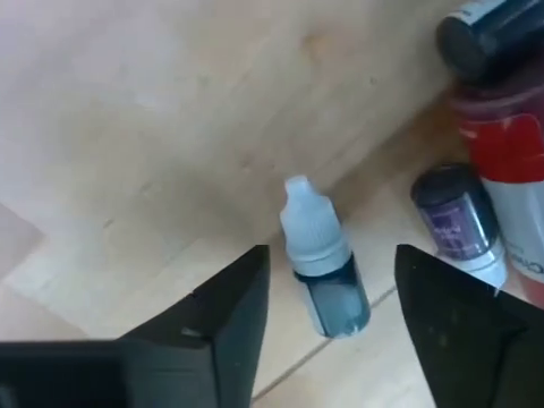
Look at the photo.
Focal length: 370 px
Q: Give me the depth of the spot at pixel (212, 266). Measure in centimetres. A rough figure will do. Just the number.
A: 12
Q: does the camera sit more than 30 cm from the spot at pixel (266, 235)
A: no
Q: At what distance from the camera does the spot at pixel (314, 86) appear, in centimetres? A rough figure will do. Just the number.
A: 10
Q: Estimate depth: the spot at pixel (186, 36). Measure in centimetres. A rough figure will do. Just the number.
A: 9
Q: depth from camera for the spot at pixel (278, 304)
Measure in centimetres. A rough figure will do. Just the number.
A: 12
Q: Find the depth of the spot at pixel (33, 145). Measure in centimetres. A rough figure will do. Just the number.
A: 10
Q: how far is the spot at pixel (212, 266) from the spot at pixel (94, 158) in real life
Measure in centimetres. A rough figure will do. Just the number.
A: 4
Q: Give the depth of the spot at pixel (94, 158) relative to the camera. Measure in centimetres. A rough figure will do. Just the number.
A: 10
